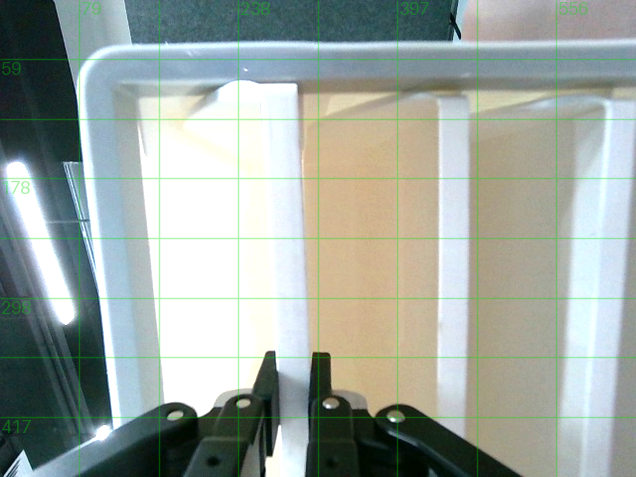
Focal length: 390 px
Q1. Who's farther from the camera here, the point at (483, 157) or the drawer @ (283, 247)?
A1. the point at (483, 157)

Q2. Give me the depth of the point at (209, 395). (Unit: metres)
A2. 0.253 m

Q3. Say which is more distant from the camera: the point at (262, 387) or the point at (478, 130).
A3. the point at (478, 130)

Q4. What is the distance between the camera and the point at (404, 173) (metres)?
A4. 0.200 m

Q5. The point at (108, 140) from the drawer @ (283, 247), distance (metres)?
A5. 0.074 m

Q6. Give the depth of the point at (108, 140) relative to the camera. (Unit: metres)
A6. 0.137 m

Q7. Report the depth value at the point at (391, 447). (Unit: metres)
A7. 0.106 m

